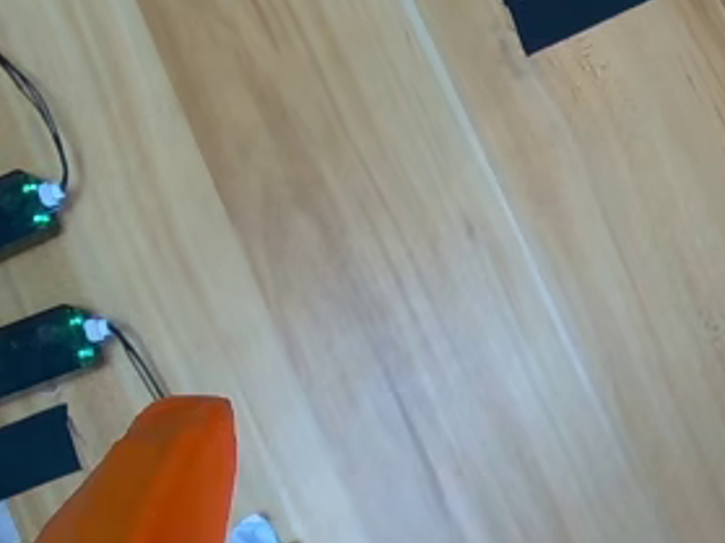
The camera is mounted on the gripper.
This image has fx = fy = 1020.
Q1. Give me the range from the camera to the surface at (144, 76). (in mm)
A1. 389 mm.

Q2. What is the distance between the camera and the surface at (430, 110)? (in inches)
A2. 14.3 in.

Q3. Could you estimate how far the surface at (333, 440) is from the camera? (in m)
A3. 0.352 m.

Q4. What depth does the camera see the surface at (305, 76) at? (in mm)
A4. 375 mm.

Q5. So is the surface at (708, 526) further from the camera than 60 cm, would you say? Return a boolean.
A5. False

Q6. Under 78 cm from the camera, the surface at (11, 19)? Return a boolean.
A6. True

